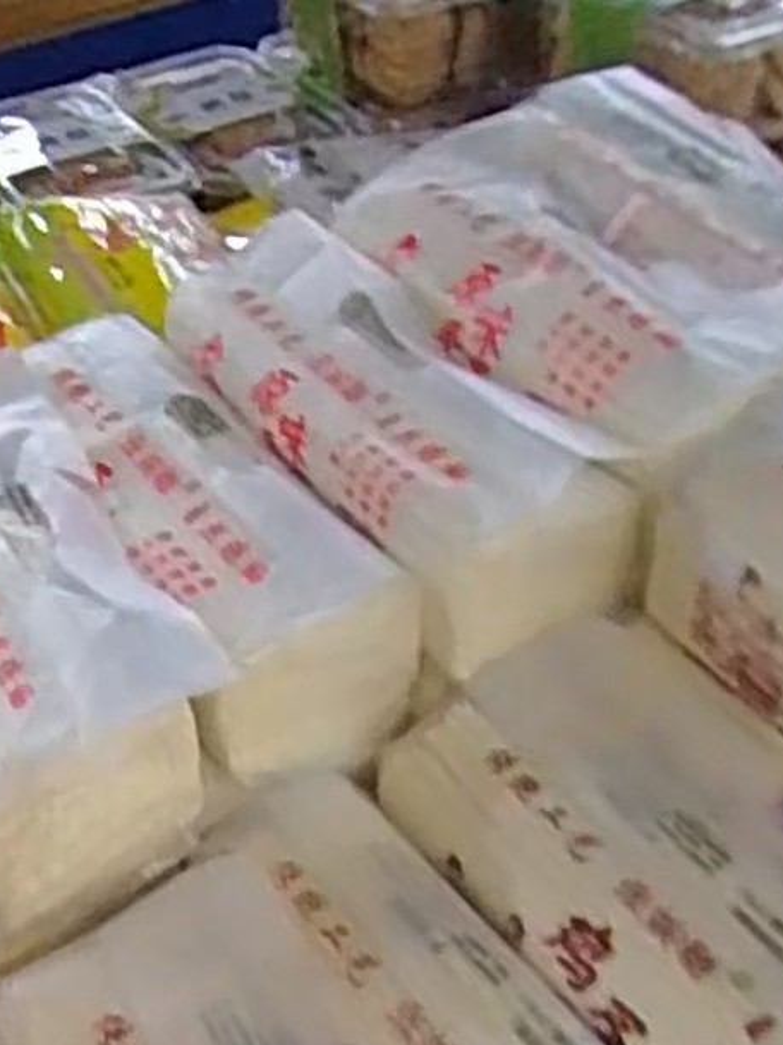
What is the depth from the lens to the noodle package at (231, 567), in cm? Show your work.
Opposite edges: (130, 316), (340, 768)
Actual span across the line of sight ≈ 21.9 cm
Span in pixels = √((340 - 130)² + (768 - 316)²) = 498 px
Focal length ≈ 1300 px
Distance = focal length × actual span / span in pixels = 1300 × 21.9 / 498 = 57.2 cm
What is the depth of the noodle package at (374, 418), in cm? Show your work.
Opposite edges: (270, 217), (599, 612)
Actual span across the line of sight ≈ 22.7 cm
Span in pixels = √((599 - 270)² + (612 - 217)²) = 514 px
Distance = focal length × actual span / span in pixels = 1300 × 22.7 / 514 = 57.4 cm
